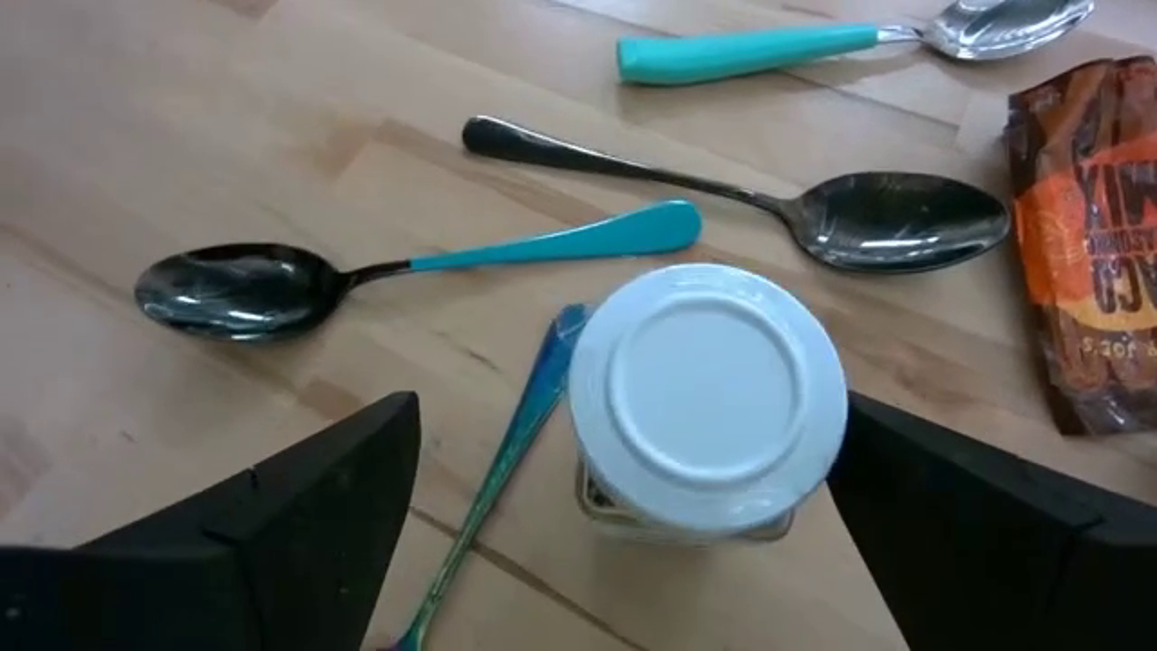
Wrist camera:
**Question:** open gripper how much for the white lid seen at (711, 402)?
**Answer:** Side to side, the width of the white lid seen at (711, 402) is about 1.7 inches.

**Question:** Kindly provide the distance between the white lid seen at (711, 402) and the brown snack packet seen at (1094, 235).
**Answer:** The Euclidean distance from the white lid seen at (711, 402) to the brown snack packet seen at (1094, 235) measures 7.5 inches.

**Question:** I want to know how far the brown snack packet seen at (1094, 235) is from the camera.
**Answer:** The range from the camera to the brown snack packet seen at (1094, 235) is 7.8 inches.

